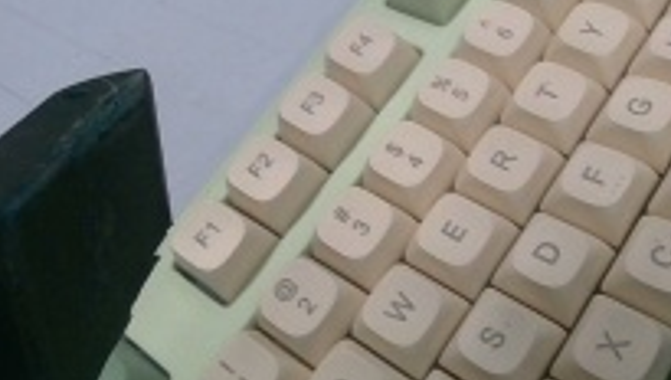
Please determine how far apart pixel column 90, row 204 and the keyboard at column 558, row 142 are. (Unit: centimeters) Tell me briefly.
Around 9.8 centimetres, point to point.
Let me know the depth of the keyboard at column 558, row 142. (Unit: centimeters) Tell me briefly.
Roughly 14.7 centimetres.
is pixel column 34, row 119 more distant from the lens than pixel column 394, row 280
No.
